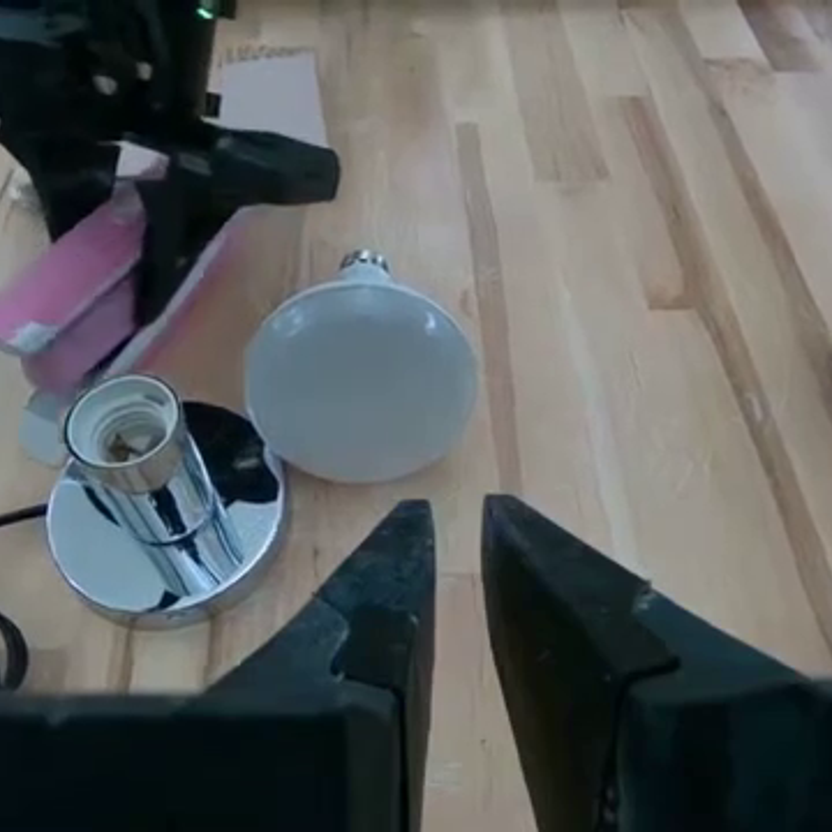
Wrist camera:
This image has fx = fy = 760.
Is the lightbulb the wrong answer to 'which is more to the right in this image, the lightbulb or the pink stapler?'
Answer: no
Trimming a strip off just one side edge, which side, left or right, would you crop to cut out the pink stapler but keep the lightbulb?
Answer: left
